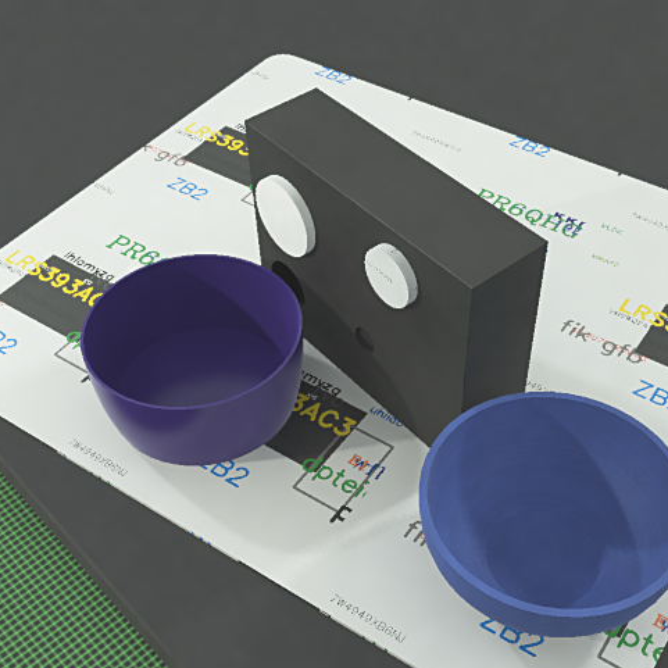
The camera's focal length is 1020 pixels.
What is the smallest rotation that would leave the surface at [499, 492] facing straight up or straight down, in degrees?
39
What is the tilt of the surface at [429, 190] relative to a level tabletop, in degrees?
0
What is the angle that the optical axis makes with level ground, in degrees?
45
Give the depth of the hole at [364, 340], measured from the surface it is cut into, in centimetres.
0.3
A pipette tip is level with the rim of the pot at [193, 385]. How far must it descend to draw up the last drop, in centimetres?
5.8
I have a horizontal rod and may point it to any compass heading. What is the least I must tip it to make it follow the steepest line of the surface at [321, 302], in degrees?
90
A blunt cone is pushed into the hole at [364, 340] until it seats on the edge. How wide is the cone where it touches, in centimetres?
1.8
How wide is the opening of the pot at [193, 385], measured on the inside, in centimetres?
12.8
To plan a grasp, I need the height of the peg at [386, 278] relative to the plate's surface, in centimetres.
0.7
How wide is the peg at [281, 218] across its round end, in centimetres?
5.1
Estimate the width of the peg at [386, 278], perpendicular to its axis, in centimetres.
3.6
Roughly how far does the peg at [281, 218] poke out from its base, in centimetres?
0.6
